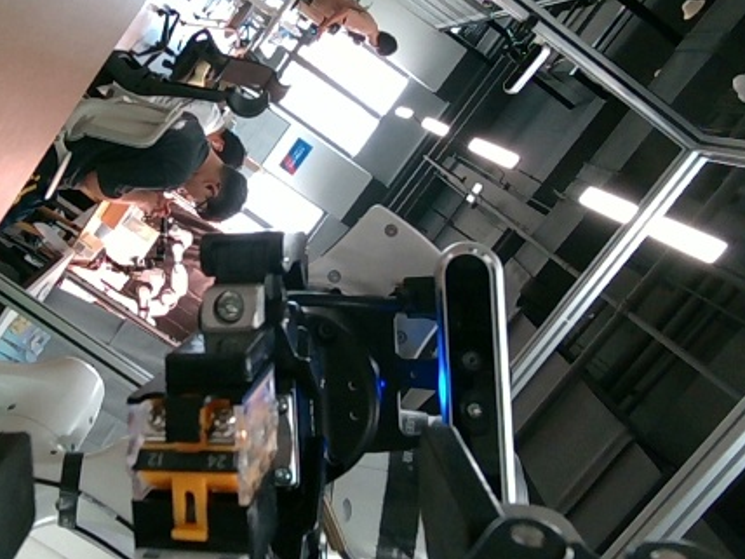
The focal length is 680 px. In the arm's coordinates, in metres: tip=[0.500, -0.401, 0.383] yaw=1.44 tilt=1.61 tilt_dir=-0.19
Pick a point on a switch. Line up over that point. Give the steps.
Switch: at (218, 467)
Spot straight below the gripper: (231, 442)
Gap right in the picture ≈ -0.006 m
Gap up in the picture ≈ 0.001 m
Picture right, in the arm's axes = (cos(yaw), sin(yaw)) = (cos(1.44), sin(1.44)) = (0.130, 0.991)
Picture up, in the arm's axes = (-sin(yaw), cos(yaw)) = (-0.991, 0.130)
Move = gap right × picture right + gap up × picture up = -0.006 × (0.130, 0.991) + 0.001 × (-0.991, 0.130) = (-0.002, -0.006) m
Goal = tip + move = (0.500, -0.401) + (-0.002, -0.006) = (0.498, -0.407) m
Length of the move = √((-0.002)² + (-0.006)²) = 0.006 m
Lined up before the move (within 0.02 m)? 0.006 < 0.02, so yes
